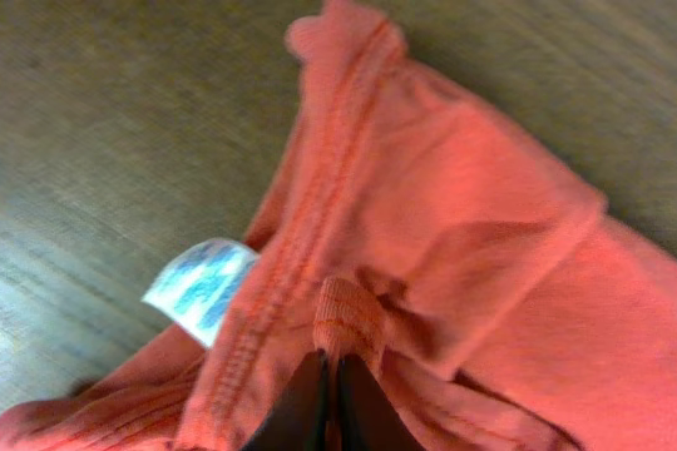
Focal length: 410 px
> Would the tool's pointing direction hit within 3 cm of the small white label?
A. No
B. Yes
A
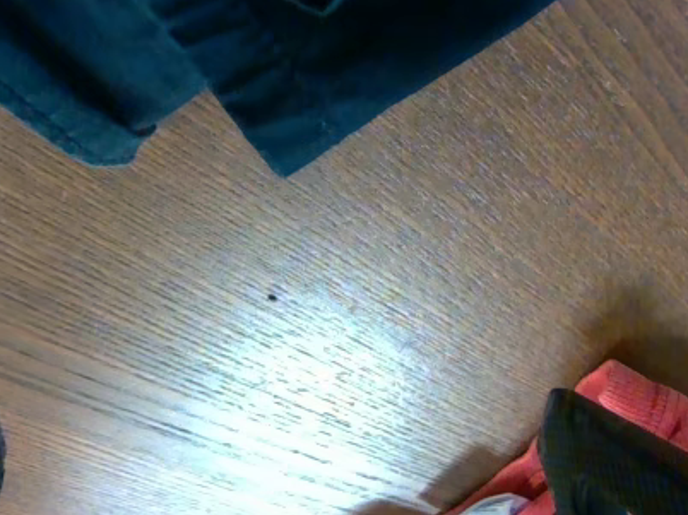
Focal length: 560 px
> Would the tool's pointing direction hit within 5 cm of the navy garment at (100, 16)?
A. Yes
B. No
B
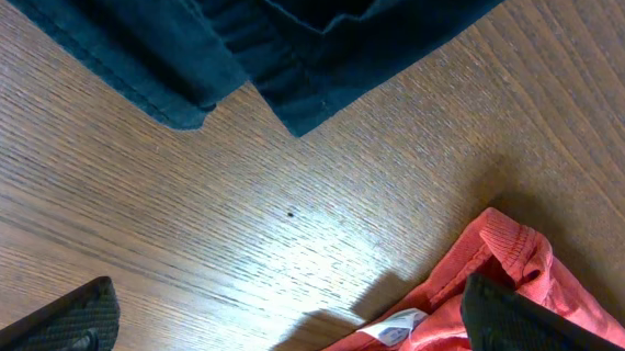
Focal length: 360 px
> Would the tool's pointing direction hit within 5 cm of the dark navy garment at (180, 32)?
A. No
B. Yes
A
